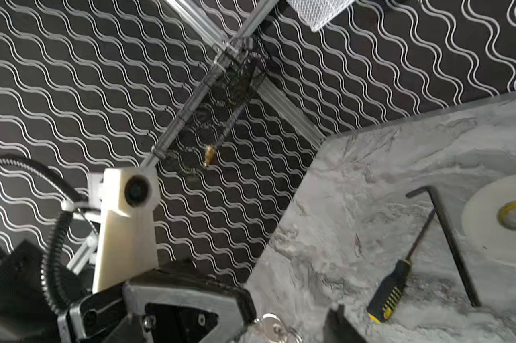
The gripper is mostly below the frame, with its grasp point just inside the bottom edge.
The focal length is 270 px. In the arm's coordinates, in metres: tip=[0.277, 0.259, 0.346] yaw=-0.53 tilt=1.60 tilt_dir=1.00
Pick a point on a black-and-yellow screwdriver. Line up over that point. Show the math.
Black-and-yellow screwdriver: pixel (382, 305)
Spot straight below the gripper: below the picture
Gap right in the picture: about -0.024 m
Gap up in the picture: about 0.209 m
Picture right, in the arm's axes = (cos(yaw), sin(yaw)) = (cos(-0.53), sin(-0.53)) = (0.863, -0.506)
Picture up, in the arm's axes = (-sin(yaw), cos(yaw)) = (0.506, 0.863)
Move = gap right * picture right + gap up * picture up = -0.024 * (0.863, -0.506) + 0.209 * (0.506, 0.863) = (0.085, 0.193) m
Target = tip + move = (0.277, 0.259) + (0.085, 0.193) = (0.362, 0.452) m
Length of the move = sqrt(0.085^2 + 0.193^2) = 0.211 m
Already lined up (within 0.02 m)? 0.211 >= 0.02, so no
